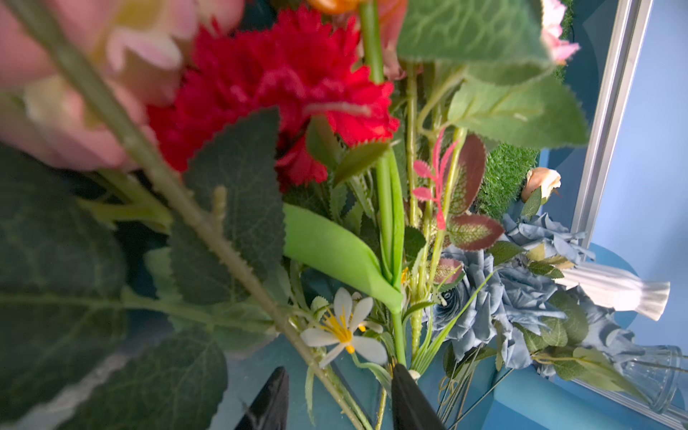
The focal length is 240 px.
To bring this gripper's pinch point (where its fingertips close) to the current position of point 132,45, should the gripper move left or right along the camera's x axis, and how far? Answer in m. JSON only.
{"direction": "left", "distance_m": 0.041}

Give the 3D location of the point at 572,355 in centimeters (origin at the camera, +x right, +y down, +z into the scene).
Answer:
(20.5, 10.1, 21.1)

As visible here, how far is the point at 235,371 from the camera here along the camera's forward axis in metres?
0.119

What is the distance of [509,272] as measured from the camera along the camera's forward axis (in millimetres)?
230

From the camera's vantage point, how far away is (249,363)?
0.405 feet

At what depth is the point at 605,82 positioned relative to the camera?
325mm

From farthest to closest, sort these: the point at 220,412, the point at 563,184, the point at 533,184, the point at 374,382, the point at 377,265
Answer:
the point at 563,184 → the point at 533,184 → the point at 374,382 → the point at 220,412 → the point at 377,265

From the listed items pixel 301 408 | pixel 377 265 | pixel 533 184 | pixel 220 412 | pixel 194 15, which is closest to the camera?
pixel 194 15

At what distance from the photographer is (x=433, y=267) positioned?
0.136m

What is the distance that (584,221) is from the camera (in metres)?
0.425

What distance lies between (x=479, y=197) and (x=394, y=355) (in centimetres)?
19.3

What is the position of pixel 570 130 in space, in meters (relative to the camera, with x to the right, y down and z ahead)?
(0.065, -0.027, 0.068)

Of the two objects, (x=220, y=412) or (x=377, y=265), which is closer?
(x=377, y=265)

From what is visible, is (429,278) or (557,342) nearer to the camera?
(429,278)

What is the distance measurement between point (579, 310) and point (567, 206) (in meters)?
0.322

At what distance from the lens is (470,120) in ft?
0.270

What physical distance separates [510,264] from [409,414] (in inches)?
8.87

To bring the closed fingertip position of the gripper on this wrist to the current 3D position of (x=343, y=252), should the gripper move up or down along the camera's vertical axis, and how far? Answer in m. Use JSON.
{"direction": "up", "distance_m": 0.044}

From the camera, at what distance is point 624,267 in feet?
1.498

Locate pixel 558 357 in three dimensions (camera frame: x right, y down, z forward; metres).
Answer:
(0.199, 0.106, 0.218)

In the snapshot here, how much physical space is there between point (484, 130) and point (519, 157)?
0.948 ft

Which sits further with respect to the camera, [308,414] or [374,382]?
[374,382]

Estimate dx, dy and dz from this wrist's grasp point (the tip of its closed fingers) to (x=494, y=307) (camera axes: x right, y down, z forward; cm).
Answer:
(12.7, 0.8, 10.2)

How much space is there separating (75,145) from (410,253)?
0.360 feet

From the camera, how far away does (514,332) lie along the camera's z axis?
0.218 meters

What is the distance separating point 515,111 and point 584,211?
1.663 ft

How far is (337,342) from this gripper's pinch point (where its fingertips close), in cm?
0.9
